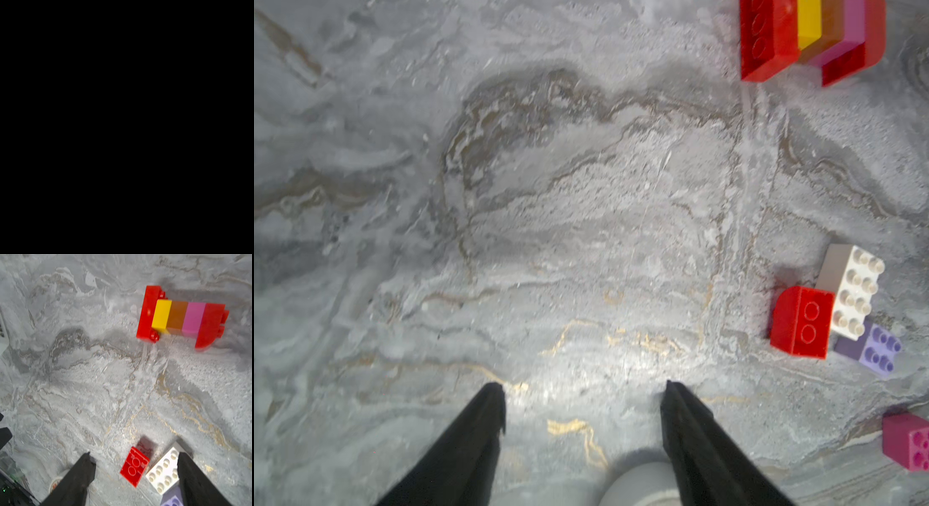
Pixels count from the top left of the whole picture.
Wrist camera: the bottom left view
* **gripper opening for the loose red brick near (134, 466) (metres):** 0.03
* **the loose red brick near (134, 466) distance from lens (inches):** 9
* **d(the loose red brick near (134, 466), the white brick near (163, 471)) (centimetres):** 4
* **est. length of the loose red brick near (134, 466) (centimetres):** 5
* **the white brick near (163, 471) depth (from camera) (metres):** 0.20
